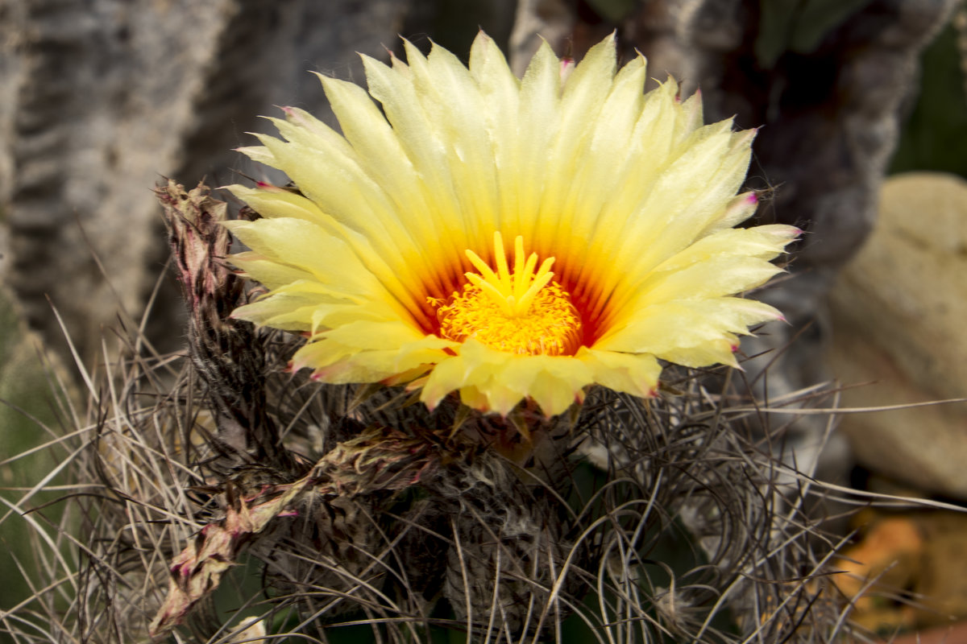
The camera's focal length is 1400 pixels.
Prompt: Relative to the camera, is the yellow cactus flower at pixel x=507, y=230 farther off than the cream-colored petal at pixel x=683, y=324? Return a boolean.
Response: True

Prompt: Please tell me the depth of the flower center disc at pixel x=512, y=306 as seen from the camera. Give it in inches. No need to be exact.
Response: 7 inches.

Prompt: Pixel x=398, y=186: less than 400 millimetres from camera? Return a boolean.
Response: True

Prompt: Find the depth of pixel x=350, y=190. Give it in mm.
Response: 180 millimetres.

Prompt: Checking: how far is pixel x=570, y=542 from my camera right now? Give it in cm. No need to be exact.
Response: 19 centimetres.

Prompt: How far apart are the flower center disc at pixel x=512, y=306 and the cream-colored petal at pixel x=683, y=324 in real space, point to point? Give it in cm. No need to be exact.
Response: 3 centimetres.

